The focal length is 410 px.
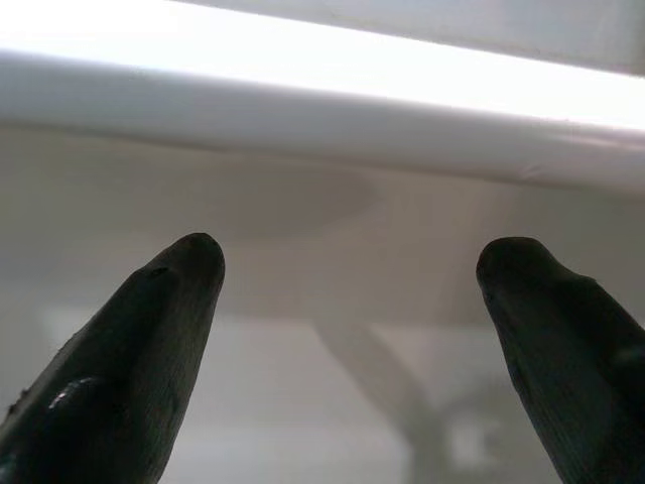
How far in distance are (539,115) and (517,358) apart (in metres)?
0.048

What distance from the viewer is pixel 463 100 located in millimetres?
73

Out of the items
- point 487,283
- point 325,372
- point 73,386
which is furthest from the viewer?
point 325,372

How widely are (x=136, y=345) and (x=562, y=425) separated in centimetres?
7.1

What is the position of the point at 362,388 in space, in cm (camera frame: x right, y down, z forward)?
(1.6, 5.7, 15.2)

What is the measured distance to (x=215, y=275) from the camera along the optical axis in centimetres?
9.5

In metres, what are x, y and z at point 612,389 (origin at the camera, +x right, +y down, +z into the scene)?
(0.042, 0.022, 0.058)

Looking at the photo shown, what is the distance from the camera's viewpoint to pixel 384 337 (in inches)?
5.62

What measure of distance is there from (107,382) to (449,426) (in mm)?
156

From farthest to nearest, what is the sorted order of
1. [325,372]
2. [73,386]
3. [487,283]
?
1. [325,372]
2. [487,283]
3. [73,386]

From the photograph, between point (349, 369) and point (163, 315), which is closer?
point (163, 315)

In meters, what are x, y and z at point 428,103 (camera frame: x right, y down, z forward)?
(0.019, -0.024, 0.072)

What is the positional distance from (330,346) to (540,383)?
79 millimetres

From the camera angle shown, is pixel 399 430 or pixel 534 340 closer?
pixel 534 340

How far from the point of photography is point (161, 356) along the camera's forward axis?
66mm

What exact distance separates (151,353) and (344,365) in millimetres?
94

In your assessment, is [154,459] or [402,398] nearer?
[154,459]

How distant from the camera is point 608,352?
0.060m

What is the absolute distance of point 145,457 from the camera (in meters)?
0.064

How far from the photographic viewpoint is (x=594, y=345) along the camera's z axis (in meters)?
0.062

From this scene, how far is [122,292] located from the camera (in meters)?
0.070

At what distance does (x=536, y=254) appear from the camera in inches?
3.37

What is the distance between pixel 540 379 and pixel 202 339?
0.067 meters
